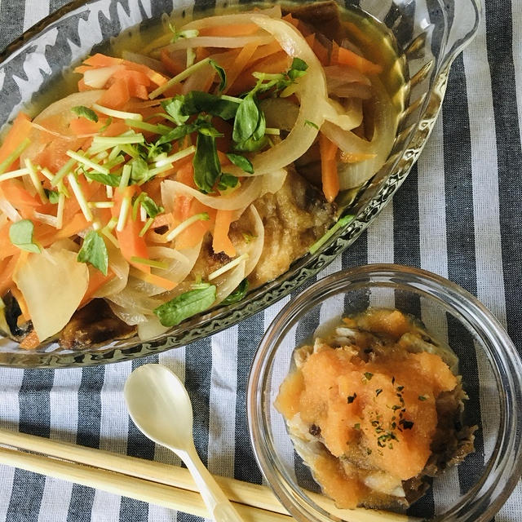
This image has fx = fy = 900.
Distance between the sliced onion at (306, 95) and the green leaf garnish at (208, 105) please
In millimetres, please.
Approximately 39mm.
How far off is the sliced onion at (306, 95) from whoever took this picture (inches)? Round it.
Approximately 14in.
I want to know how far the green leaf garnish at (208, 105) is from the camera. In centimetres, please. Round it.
Approximately 36cm.
